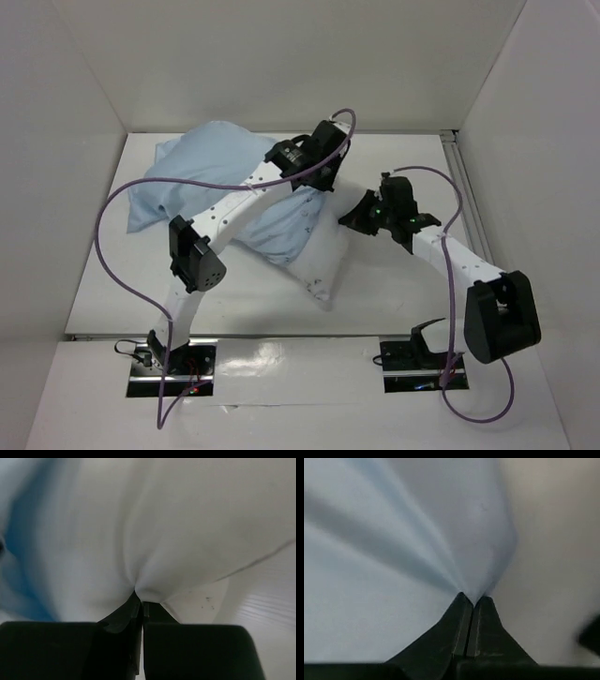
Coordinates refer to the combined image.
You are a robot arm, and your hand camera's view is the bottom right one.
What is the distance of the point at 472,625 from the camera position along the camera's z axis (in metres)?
0.108

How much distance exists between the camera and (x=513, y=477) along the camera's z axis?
272 millimetres

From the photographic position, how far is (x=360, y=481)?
252mm

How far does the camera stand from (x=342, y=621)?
0.271 m

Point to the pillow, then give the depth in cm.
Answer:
(591, 520), 26.9 cm

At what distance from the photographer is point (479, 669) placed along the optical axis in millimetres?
35

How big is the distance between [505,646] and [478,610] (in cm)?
3.2

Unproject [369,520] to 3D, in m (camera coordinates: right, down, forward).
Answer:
(-0.055, -0.033, 0.254)

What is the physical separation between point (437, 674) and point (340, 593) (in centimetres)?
21.0

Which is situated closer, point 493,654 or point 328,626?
point 493,654

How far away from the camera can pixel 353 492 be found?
10.02 inches

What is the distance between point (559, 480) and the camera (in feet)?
0.891

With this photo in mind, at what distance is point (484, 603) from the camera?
0.421ft

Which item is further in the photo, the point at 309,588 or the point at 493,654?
the point at 309,588

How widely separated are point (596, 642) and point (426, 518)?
0.130 meters

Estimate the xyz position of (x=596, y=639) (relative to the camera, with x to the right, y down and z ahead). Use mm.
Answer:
(83, 40, 203)

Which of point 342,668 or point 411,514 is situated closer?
point 342,668

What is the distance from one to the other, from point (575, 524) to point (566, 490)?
2.7 cm

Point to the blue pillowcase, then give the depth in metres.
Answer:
(309, 539), 0.264 metres
